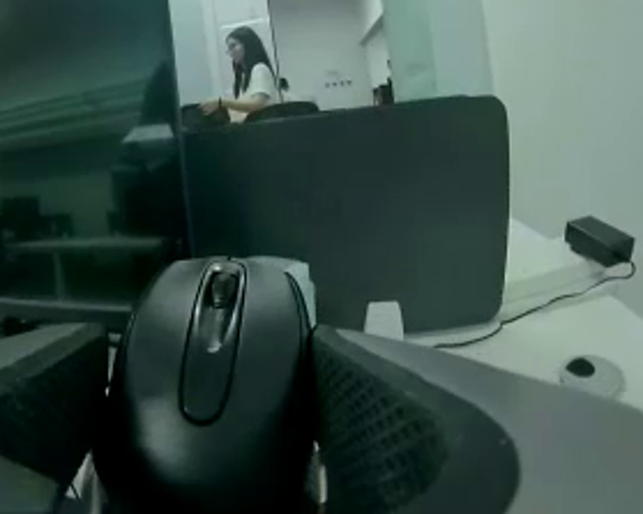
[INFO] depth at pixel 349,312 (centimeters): 40
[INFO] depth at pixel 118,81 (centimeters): 21
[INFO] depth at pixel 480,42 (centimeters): 180
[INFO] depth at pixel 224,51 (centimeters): 249
